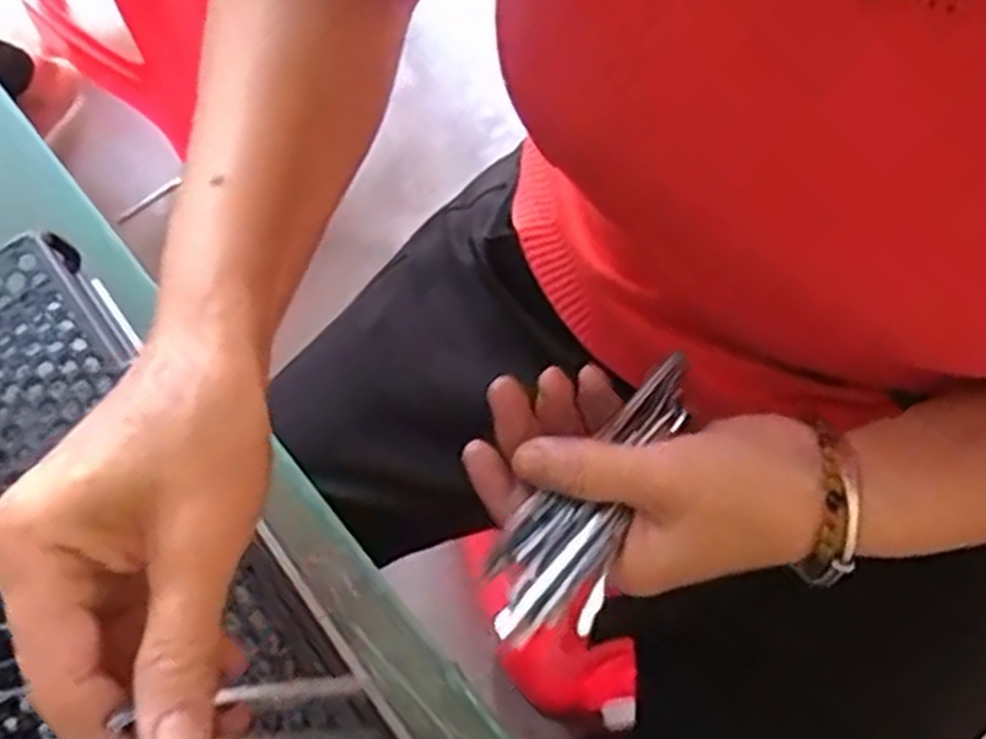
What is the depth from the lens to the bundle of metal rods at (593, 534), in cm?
35.8
